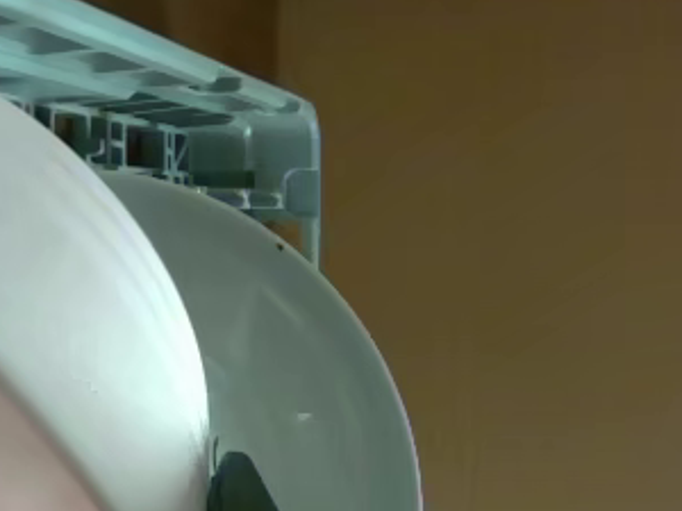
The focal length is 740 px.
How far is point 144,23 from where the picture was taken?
0.446m

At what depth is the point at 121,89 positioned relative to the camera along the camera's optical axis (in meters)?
0.315

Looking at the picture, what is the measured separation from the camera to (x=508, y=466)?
2.131 feet

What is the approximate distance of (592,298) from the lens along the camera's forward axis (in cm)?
64.3

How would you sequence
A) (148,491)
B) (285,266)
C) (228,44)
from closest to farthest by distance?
(148,491), (285,266), (228,44)

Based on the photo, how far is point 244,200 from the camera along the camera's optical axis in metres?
0.472

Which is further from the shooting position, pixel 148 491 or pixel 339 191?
pixel 339 191

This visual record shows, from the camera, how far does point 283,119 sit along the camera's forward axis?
0.446m

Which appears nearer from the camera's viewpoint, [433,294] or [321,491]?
[321,491]

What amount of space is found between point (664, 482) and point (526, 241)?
0.206m

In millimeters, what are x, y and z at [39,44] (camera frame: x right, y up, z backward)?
(-102, 72, -234)

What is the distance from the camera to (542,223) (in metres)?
0.651

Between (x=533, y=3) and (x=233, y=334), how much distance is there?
0.539 metres

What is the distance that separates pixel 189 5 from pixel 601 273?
1.266ft

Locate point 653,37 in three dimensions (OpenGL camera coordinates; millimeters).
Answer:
(242, 174, -641)

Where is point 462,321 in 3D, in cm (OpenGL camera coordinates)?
(9.7, -5.5, -65.9)

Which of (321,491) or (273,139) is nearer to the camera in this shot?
(321,491)

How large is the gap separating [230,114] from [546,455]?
39.9cm

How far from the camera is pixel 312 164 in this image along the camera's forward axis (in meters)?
0.466

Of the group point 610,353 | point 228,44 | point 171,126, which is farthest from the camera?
point 610,353

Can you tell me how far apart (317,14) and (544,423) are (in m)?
0.405

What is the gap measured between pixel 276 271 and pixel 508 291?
0.472m

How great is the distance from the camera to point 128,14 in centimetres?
42.7
